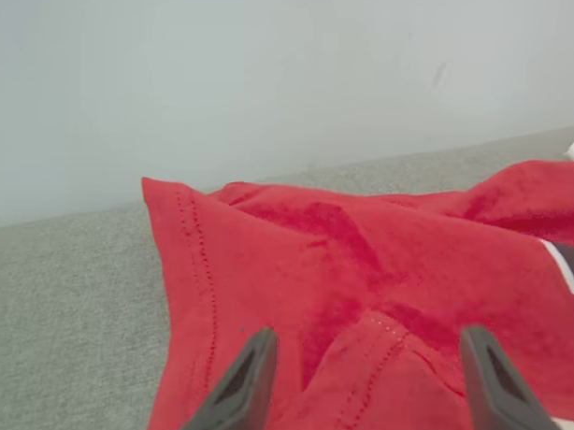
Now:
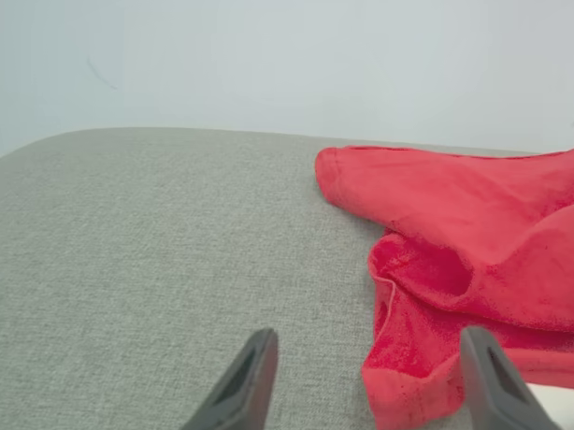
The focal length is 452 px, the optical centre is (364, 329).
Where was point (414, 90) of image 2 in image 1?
[195, 76]
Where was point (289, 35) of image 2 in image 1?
out of view
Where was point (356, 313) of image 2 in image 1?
out of view
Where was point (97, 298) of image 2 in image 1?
out of view
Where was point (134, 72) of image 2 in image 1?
out of view
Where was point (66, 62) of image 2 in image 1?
out of view
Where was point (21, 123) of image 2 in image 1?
out of view
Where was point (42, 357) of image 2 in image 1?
out of view
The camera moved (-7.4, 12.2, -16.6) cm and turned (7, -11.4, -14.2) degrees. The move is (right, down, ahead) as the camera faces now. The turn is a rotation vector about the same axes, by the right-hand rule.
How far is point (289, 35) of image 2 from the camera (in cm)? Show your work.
Match in image 1: out of view, so can't triangulate
Depth ≈ 51.3 cm
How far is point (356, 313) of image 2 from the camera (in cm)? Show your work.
Match in image 1: out of view, so can't triangulate
Depth ≈ 22.3 cm
